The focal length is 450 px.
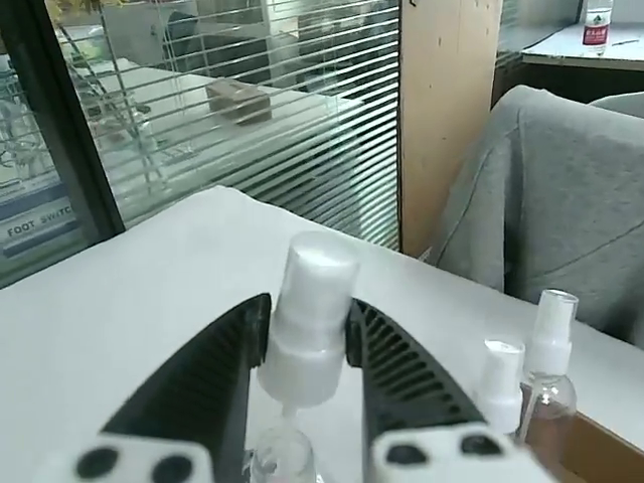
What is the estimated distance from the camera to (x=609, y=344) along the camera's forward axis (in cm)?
43.0

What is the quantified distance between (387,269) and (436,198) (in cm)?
94.6

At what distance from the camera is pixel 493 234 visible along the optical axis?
50.9cm

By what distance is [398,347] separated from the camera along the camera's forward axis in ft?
0.353

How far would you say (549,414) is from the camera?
0.268m

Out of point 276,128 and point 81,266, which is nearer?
point 81,266

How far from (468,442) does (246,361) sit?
0.176 feet

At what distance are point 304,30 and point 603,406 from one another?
816 mm

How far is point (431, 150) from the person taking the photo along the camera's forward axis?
1.310 m

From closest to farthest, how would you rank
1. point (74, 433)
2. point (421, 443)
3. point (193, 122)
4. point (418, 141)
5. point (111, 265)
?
point (421, 443) < point (74, 433) < point (111, 265) < point (193, 122) < point (418, 141)

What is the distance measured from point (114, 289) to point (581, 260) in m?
0.509

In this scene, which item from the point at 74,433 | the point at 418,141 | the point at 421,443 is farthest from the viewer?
the point at 418,141

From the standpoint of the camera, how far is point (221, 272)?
0.543 meters

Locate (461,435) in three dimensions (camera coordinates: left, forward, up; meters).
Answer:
(-0.023, 0.080, -0.034)

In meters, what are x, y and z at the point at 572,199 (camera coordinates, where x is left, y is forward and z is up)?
(-0.231, 0.436, 0.040)

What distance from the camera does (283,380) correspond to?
0.132 m

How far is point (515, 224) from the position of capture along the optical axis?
0.495 meters

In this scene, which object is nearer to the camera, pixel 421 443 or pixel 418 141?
pixel 421 443

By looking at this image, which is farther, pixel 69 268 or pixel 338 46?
pixel 338 46

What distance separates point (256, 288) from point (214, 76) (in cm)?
45.5

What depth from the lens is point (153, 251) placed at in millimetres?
594

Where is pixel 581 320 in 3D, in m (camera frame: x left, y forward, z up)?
(-0.259, 0.471, -0.081)

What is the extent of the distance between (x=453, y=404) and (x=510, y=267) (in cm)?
47.3
